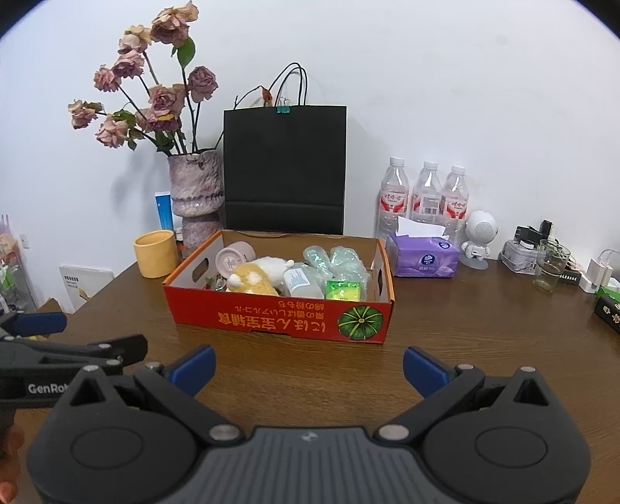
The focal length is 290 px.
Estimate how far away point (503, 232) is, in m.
0.64
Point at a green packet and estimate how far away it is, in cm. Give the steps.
Location: (345, 291)
Edges: (326, 289), (360, 291)
Size in pixels = √((360 - 326)² + (291 - 289)²) = 34 px
True size ≈ 5.1 cm
Depth = focal length · true size / size in pixels = 290 · 5.1 / 34 = 43.5 cm
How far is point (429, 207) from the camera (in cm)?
59.5
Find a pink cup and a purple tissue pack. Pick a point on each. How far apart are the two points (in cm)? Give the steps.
Pink cup: at (240, 252), depth ≈ 46.1 cm
Purple tissue pack: at (429, 258), depth ≈ 54.0 cm
Offset across the image ≈ 35.2 cm
Depth offset = 54.0 - 46.1 = 7.9 cm
Total distance = √(offset across the image² + depth offset²) = √(35.2² + 7.9²) = 36.1 cm
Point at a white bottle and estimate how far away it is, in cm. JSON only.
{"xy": [395, 184], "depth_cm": 59.4}
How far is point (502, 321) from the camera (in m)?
0.43
